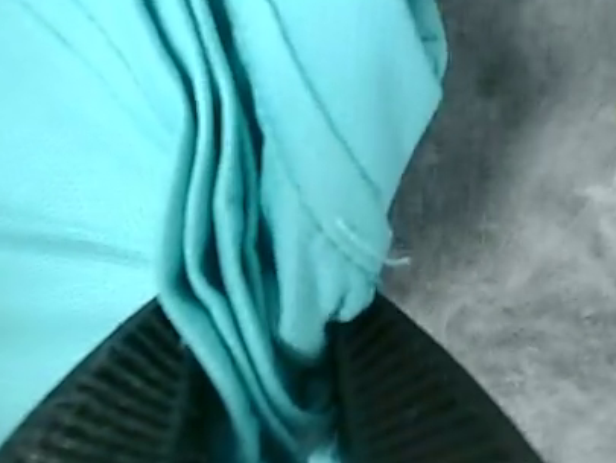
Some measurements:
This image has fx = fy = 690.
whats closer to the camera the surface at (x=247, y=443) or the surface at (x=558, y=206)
The surface at (x=247, y=443).

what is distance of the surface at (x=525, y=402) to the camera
0.166 m.

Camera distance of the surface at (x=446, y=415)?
0.094 m.

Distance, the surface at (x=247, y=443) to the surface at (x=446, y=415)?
0.034 m.

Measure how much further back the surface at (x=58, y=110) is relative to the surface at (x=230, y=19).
0.023 m.

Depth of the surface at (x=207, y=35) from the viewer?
0.120 m.

